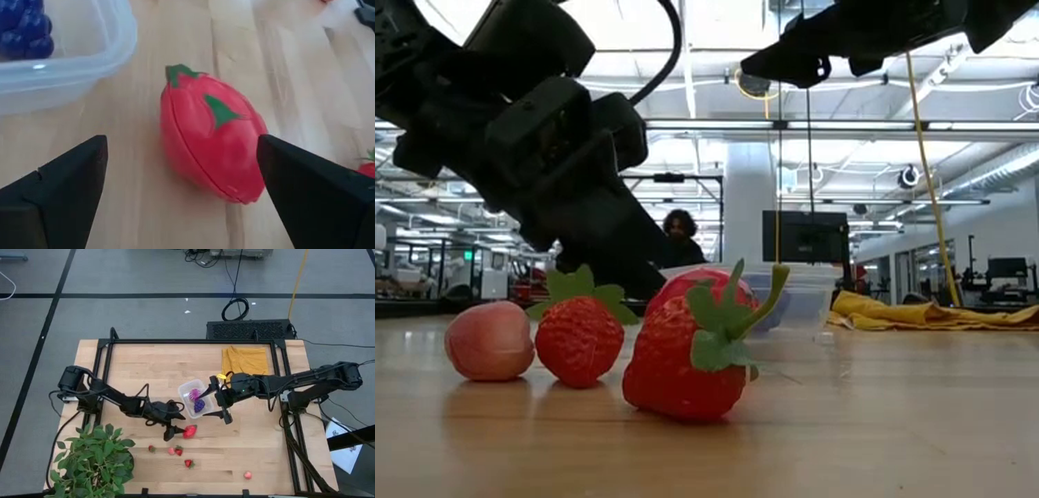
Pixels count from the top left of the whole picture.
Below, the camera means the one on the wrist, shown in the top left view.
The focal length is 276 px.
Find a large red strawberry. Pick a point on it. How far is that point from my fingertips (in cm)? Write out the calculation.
Where the fingertips would meet: pixel (185, 149), depth ≈ 11.0 cm
Large red strawberry: pixel (213, 145), depth ≈ 11.9 cm
Forward = object depth − fingertip depth = 11.9 − 11.0 = 0.9 cm
Right of the fingertips ≈ 1.3 cm
Down from the fingertips ≈ 0.0 cm
Straight-line distance = √(forward² + right² + down²) = √(0.9² + 1.3² + 0.0²) = 1.6 cm
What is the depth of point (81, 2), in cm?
19.2
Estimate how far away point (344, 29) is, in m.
0.317
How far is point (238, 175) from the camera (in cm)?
12.1
